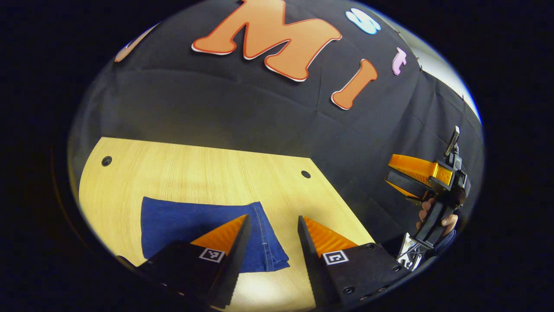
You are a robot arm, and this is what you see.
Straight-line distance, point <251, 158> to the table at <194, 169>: 0.254 m.
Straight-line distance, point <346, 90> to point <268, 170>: 0.544 m.
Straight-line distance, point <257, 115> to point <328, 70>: 0.332 m.
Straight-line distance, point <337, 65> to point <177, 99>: 0.573 m.
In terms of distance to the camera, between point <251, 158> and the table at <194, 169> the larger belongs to point <251, 158>.
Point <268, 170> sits 0.611 m from the camera.
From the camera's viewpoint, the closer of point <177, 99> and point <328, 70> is point <177, 99>.
